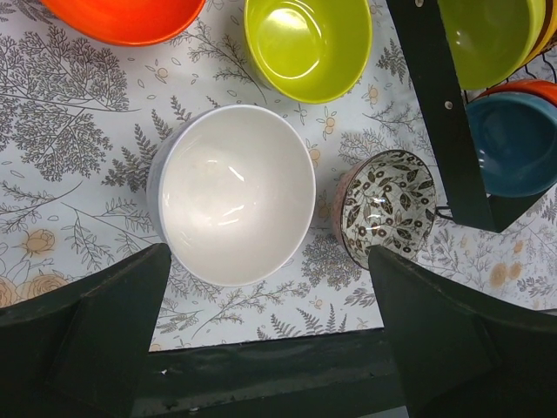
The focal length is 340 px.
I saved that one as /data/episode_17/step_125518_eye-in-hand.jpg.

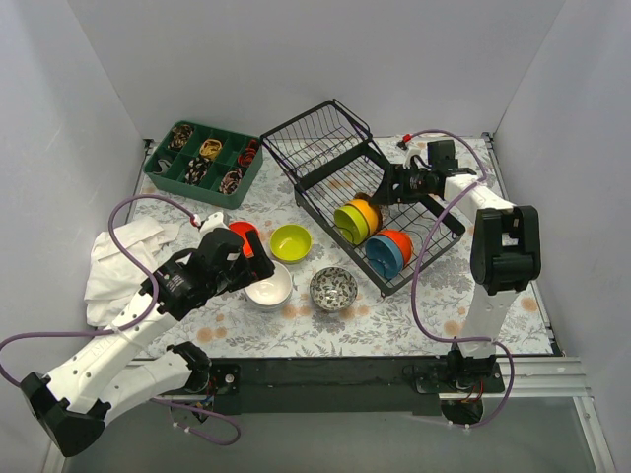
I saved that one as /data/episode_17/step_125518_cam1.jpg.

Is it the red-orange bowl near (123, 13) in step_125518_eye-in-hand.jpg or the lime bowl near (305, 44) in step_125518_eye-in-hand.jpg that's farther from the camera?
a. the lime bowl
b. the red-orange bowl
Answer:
a
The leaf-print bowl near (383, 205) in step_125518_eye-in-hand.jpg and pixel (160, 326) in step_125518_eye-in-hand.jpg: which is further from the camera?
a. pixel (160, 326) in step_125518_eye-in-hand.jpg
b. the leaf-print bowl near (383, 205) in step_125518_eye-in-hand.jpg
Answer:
b
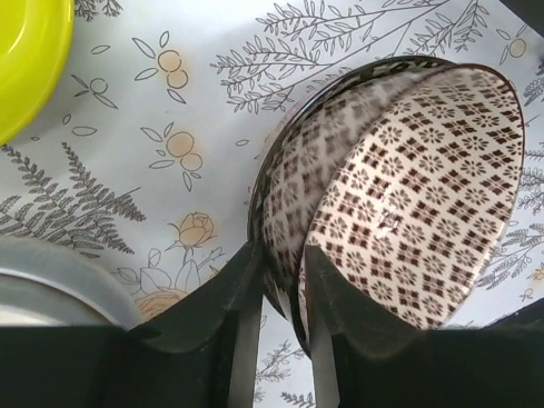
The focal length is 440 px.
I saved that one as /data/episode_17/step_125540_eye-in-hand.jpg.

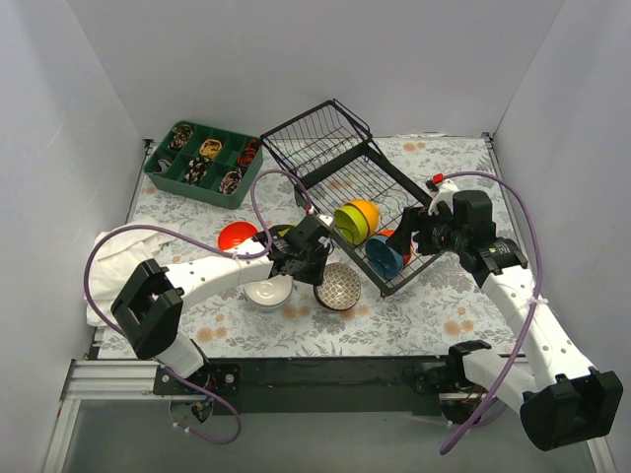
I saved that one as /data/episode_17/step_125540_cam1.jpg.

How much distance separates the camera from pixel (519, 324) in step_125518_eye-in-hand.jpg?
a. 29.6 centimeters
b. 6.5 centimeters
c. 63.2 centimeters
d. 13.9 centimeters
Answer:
b
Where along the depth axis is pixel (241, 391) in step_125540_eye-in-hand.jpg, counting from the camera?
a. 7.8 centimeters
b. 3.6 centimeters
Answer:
a
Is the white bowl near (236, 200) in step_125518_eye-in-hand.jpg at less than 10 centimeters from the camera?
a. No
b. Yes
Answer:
a
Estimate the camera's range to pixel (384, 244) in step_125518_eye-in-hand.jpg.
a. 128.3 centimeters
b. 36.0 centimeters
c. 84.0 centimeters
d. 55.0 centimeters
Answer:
b
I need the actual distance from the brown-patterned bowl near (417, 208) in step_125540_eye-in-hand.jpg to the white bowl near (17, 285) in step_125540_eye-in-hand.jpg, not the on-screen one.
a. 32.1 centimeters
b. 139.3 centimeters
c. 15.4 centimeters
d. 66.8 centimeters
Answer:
c
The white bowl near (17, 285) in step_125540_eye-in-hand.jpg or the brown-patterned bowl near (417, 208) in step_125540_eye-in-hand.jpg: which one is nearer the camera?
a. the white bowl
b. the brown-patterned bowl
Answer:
a
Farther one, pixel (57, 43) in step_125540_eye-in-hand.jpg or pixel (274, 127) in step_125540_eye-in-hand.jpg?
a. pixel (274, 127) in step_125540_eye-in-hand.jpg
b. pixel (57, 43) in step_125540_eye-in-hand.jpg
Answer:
a
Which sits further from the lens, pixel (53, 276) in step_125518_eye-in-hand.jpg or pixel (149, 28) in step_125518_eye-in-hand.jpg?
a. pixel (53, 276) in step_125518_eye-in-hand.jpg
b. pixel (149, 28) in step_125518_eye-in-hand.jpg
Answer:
a
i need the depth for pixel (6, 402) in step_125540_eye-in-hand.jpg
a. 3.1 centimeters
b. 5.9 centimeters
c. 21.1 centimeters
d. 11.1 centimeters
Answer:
a
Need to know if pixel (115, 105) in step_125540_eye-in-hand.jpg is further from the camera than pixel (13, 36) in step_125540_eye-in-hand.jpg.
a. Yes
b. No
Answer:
a
